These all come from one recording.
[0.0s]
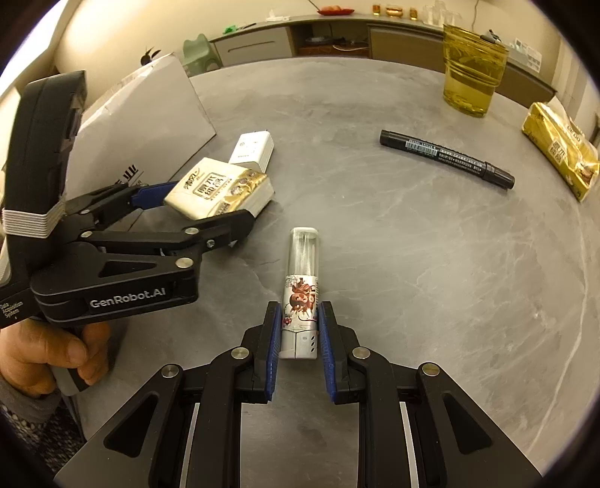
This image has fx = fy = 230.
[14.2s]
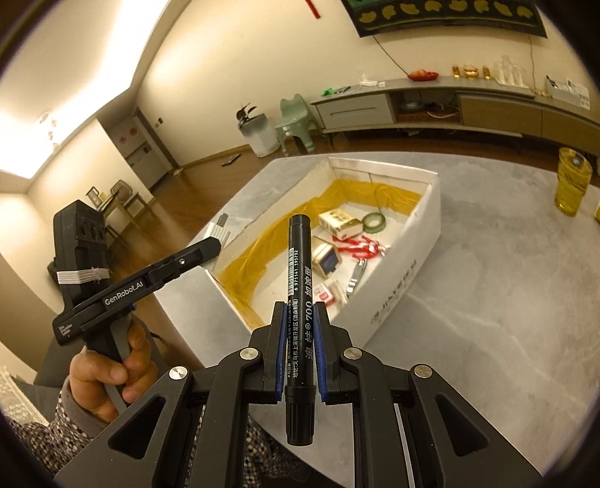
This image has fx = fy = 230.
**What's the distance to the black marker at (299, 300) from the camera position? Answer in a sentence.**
I'd say 11.8 cm.

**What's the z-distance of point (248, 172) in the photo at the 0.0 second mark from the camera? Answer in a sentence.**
I'd estimate 15.7 cm.

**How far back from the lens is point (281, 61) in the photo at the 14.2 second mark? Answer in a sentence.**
It's roughly 168.4 cm from the lens.

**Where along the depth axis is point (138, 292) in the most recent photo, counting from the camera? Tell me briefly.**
Roughly 13.3 cm from the viewpoint.

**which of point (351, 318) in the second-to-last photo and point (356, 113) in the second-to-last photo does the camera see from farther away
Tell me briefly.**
Farther: point (356, 113) in the second-to-last photo

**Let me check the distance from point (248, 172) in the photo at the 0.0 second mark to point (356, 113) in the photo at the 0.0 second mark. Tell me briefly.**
Best guess: 15.0 cm.

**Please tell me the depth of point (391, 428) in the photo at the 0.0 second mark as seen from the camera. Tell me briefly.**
Around 4.3 cm.

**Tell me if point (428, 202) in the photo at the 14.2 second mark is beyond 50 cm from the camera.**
no

